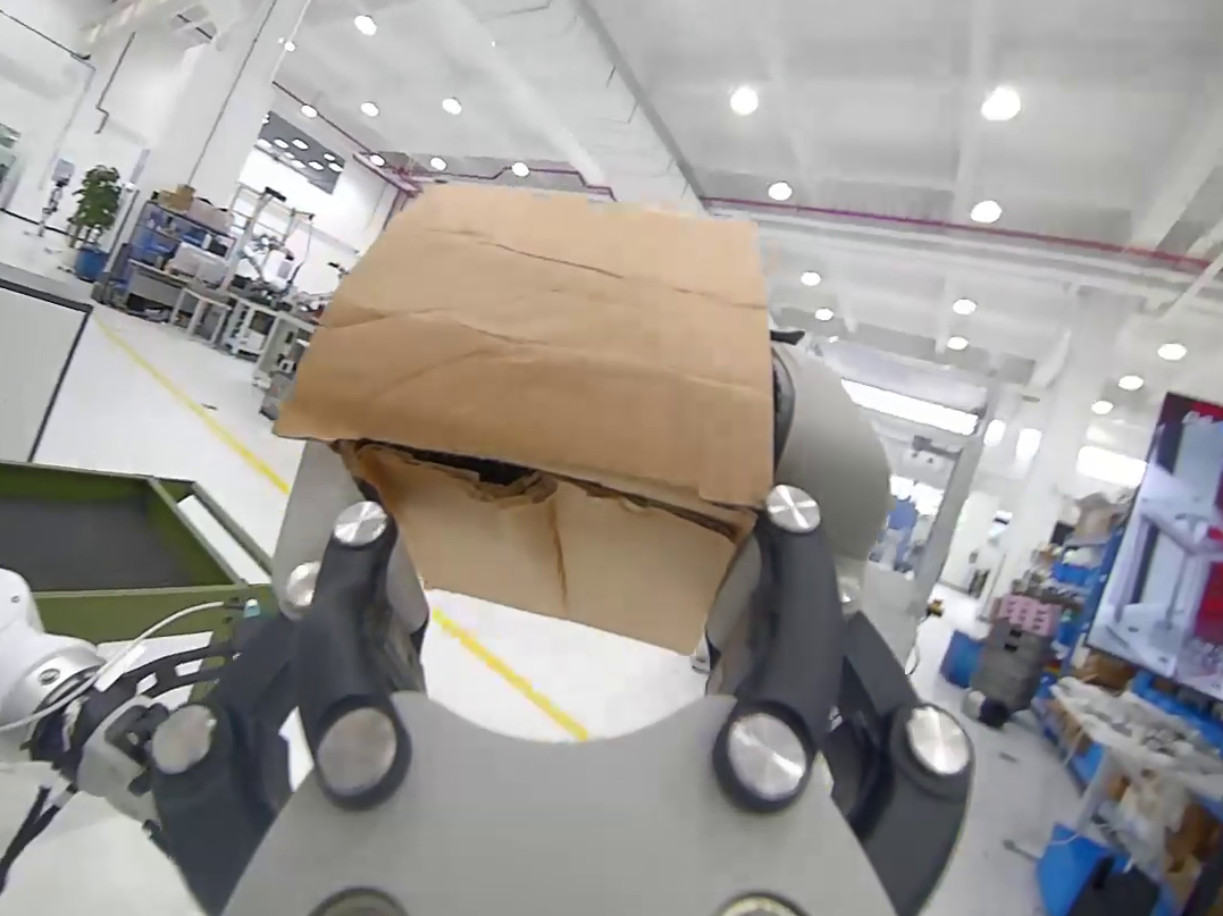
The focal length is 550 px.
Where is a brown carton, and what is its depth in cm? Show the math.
Pixel: (587, 350)
Edges: (317, 333), (773, 453)
Size in the image = sqrt((773 - 317)**2 + (453 - 333)**2) = 472 px
Physical size ~ 7.8 cm
Depth = focal length * physical size / size in the image = 550 * 7.8 / 472 = 9.1 cm
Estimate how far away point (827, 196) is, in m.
5.206
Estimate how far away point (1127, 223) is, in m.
3.881
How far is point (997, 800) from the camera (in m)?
2.598
